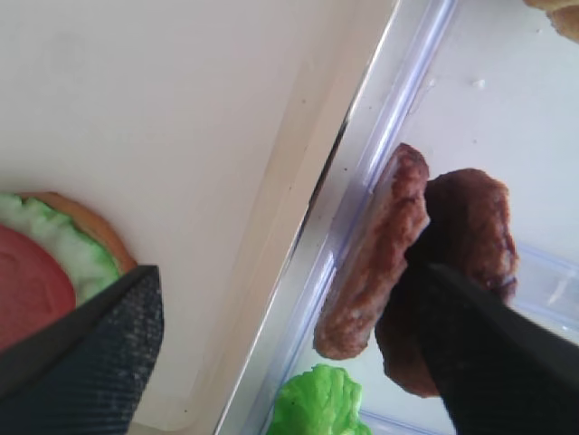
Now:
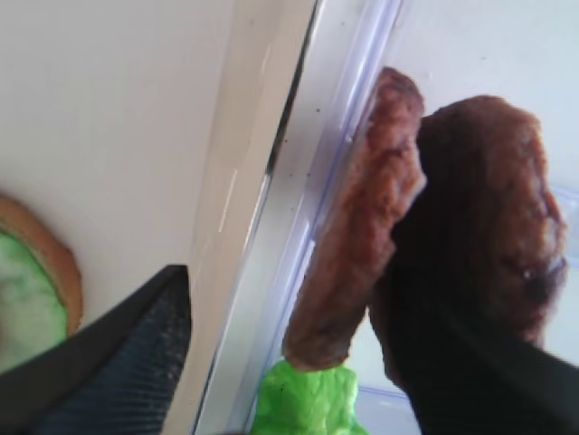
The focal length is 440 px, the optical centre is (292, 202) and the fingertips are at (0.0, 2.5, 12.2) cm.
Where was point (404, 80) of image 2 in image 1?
[416, 153]
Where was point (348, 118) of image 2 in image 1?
[371, 176]
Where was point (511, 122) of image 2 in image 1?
[487, 187]
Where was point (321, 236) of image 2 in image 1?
[355, 254]
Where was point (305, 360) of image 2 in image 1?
[336, 343]
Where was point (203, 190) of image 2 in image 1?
[250, 222]
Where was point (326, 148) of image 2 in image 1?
[350, 198]
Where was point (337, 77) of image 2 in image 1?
[363, 146]
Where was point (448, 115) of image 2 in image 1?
[445, 180]
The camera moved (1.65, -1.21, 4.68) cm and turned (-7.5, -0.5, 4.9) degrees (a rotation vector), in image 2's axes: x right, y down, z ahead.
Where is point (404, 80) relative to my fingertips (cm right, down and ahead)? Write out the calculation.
In image 1: (416, 153)
Lens distortion: small
With the camera's turn undone = (416, 153) rotated by (7.5, 0.5, -4.9) degrees = (416, 82)
Disparity in x = 416 − 404 = 12 px
Pixels from centre = 416 − 292 = 124 px
Depth = (focal length × move right − pixels from centre × move ahead) / disparity = (440 × 1.65 − 124 × 4.68) / 12 = (726 − 580.32) / 12 = 145.68 / 12 = 12.1 cm
Right of the camera = (x − centre x) × depth / focal length = (404 − 292) × 12.1 / 440 = 3.1 cm
Down from the camera = (y − centre y) × depth / focal length = (80 − 202) × 12.1 / 440 = -3.4 cm
Offset = (right, down, depth) − fingertips = (3.1, -3.4, 12.1) − (0.0, 2.5, 12.2) = (3.1, -5.9, -0.1) cm
Would closing now pinch that exact spot? no
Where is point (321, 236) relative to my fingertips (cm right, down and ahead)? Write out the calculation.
In image 1: (355, 254)
Lens distortion: small
With the camera's turn undone = (355, 254) rotated by (7.5, 0.5, -4.9) degrees = (360, 191)
Disparity in y = 191 − 236 = -45 px
Pixels from centre = 191 − 202 = -11 px
Depth = (focal length × move down − pixels from centre × move ahead) / disparity = (440 × (-1.21) − (-11) × 4.68) / (-45) = (-532.4 − (-51.48)) / (-45) = -480.92 / (-45) = 10.7 cm
Right of the camera = (x − centre x) × depth / focal length = (321 − 292) × 10.7 / 440 = 0.7 cm
Down from the camera = (y − centre y) × depth / focal length = (236 − 202) × 10.7 / 440 = 0.8 cm
Offset = (right, down, depth) − fingertips = (0.7, 0.8, 10.7) − (0.0, 2.5, 12.2) = (0.7, -1.7, -1.5) cm
Would closing now pinch that exact spot? no
